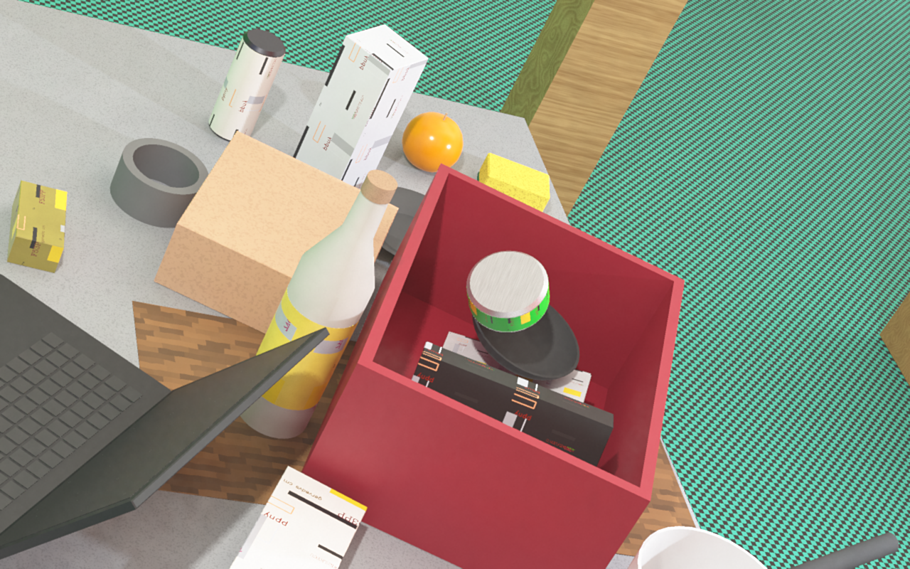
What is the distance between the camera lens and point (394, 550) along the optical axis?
69.48 inches

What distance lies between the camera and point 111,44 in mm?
2257

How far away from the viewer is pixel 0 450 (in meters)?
1.635

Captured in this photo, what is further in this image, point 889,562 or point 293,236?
point 889,562

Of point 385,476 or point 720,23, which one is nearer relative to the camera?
point 385,476

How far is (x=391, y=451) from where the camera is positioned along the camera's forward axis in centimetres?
172.4

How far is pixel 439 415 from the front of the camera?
1.693 metres

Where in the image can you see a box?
(360, 104)

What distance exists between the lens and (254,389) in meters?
1.582

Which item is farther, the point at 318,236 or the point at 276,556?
the point at 318,236

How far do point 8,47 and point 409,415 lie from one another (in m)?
0.779

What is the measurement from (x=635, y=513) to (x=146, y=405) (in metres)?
0.477

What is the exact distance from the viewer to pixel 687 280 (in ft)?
11.965

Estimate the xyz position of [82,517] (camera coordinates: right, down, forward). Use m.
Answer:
(-0.294, 0.184, 1.449)

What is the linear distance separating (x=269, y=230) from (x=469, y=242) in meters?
0.236

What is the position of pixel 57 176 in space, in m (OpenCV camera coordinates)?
(-0.435, -0.119, 2.005)

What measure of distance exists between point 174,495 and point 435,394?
26.0cm

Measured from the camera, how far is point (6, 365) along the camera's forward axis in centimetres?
172.3
